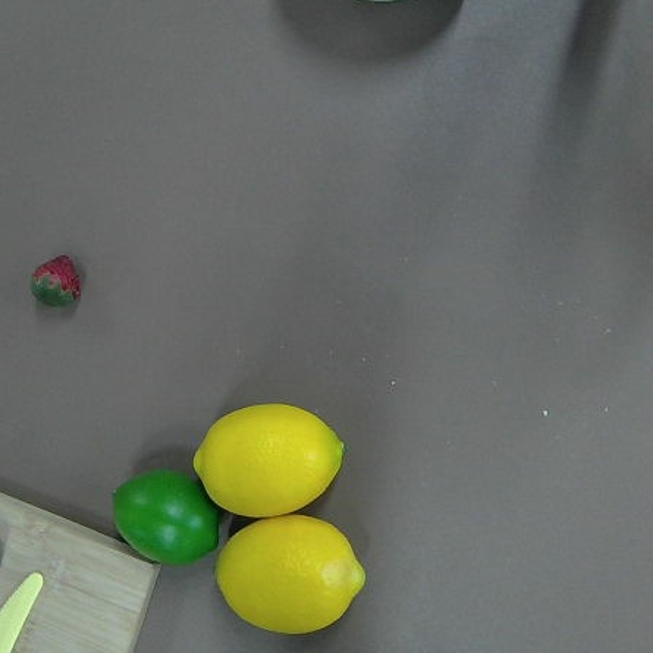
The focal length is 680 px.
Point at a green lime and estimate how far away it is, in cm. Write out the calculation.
Position in the image: (165, 514)
Edge pixels: (115, 516), (217, 516)
Size in the image = 217 - 115 = 102 px
Real size ≈ 6.3 cm
Depth = focal length · real size / size in the image = 680 · 6.3 / 102 = 42.0 cm
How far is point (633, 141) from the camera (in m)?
0.442
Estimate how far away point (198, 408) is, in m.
0.463
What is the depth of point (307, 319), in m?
0.459
